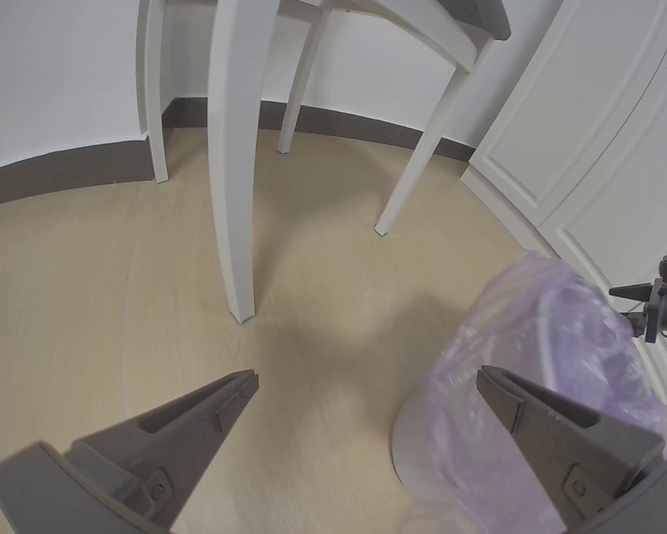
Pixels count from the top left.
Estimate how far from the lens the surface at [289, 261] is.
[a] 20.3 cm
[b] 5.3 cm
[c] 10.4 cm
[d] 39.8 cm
d
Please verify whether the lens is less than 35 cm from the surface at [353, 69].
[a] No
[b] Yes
a
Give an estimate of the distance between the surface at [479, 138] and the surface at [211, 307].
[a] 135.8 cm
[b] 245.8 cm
a
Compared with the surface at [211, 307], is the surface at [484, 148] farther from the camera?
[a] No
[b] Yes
b
